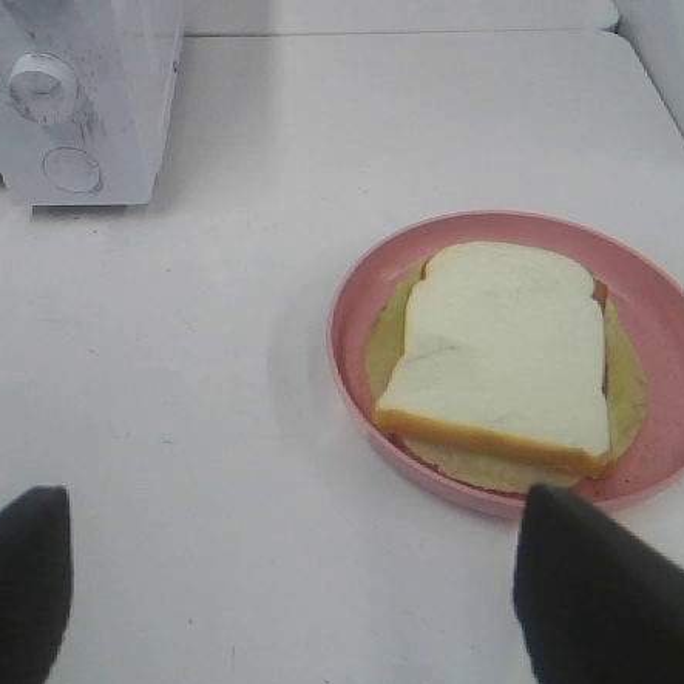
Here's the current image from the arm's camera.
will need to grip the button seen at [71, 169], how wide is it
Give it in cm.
Roughly 3.5 cm.

